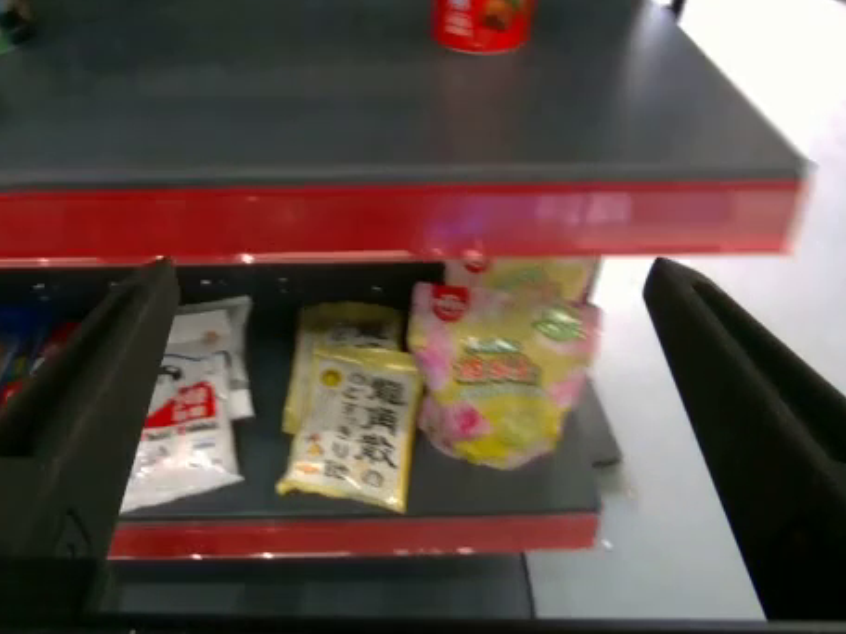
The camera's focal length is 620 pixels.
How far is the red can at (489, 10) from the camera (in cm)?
41.5
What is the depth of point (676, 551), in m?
1.129
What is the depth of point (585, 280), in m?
0.605
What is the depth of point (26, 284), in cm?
79.5
